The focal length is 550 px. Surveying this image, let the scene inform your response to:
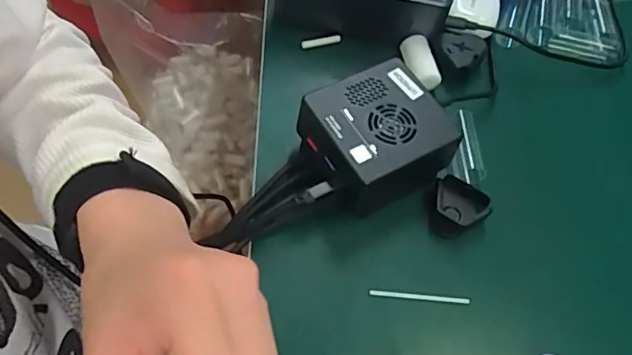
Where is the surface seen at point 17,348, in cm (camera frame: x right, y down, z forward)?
(-15.2, 8.7, 27.7)

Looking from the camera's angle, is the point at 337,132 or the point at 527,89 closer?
the point at 337,132

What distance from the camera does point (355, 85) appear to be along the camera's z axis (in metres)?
0.35

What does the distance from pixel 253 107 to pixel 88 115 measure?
0.77 m

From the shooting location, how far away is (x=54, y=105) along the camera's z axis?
0.946 feet

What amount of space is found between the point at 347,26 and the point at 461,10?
0.09 m

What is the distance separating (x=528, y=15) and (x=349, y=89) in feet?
0.73

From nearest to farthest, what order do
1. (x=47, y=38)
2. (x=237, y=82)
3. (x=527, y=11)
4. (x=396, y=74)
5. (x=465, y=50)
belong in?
(x=47, y=38)
(x=396, y=74)
(x=465, y=50)
(x=527, y=11)
(x=237, y=82)

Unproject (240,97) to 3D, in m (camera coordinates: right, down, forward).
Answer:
(-0.145, -0.153, 1.046)

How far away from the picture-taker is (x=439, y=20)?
40.7 cm

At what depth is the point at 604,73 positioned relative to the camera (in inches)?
16.94

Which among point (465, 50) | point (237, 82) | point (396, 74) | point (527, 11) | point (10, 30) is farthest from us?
point (237, 82)

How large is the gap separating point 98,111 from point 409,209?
0.20 metres

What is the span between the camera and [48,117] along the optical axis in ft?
0.94

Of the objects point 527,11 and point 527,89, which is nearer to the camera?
point 527,89

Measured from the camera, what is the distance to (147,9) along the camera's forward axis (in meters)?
0.80

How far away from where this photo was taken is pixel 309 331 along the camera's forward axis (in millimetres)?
313

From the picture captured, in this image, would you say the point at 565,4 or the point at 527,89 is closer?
the point at 527,89

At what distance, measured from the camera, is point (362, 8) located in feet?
1.33

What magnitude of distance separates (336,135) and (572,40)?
0.24m

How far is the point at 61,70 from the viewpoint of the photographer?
1.007 ft

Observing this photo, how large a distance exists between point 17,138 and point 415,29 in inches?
10.96

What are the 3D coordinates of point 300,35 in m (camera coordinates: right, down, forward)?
(-0.012, -0.112, 0.430)
